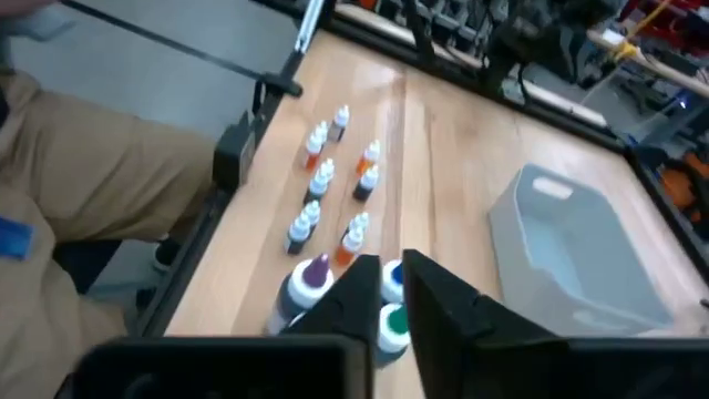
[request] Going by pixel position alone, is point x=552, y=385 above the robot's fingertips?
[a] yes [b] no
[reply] b
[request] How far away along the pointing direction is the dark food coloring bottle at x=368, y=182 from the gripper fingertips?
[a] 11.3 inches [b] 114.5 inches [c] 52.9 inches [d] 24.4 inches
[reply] a
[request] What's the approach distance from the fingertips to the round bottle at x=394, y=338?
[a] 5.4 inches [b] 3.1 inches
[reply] b
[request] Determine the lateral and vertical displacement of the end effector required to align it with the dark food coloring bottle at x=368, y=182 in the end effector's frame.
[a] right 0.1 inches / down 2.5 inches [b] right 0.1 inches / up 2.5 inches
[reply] a
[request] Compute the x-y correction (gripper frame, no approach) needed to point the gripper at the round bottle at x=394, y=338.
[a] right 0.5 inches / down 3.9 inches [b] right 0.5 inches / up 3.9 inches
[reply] a
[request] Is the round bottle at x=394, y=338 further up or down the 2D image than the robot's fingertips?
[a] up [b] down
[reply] b
